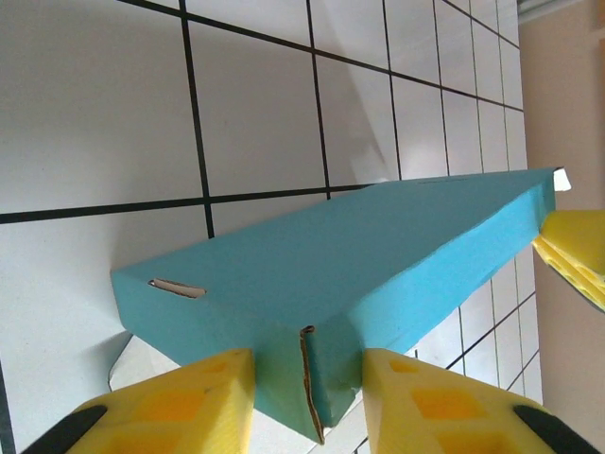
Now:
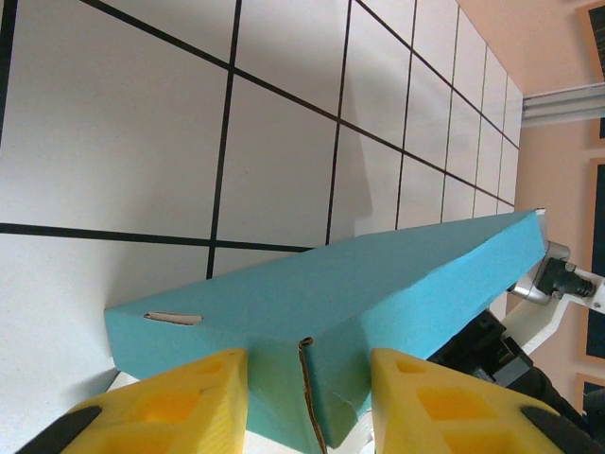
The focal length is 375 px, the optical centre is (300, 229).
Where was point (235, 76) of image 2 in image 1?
[190, 22]
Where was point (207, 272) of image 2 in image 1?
[208, 230]
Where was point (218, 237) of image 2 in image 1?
[211, 194]
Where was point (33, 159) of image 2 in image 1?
[2, 146]
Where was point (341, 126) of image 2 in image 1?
[317, 56]
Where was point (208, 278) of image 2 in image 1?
[210, 237]
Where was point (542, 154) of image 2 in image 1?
[546, 48]
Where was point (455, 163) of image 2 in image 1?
[450, 75]
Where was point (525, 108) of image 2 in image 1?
[519, 2]
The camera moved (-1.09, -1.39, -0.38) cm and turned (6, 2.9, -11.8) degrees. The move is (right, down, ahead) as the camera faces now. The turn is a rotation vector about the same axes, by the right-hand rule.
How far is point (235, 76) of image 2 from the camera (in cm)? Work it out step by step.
Same point in image 1: (190, 22)
Lens distortion: small
Without the rotation = (190, 22) rotated by (-6, -2.9, 11.8) degrees = (215, 49)
Disparity in y = 49 - 76 = -27 px
Pixels from centre = 49 - 229 = -180 px
Depth = (focal length * move down - pixels from centre * move ahead) / disparity = (375 * (-1.39) - (-180) * (-0.38)) / (-27) = (-521.25 - 68.4) / (-27) = -589.65 / (-27) = 21.8 cm
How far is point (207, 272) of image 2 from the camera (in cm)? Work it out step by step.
Same point in image 1: (208, 230)
Lens distortion: small
Without the rotation = (208, 230) rotated by (-6, -2.9, 11.8) degrees = (185, 248)
Disparity in y = 248 - 272 = -24 px
Pixels from centre = 248 - 229 = 19 px
Depth = (focal length * move down - pixels from centre * move ahead) / disparity = (375 * (-1.39) - 19 * (-0.38)) / (-24) = (-521.25 - (-7.22)) / (-24) = -514.03 / (-24) = 21.4 cm
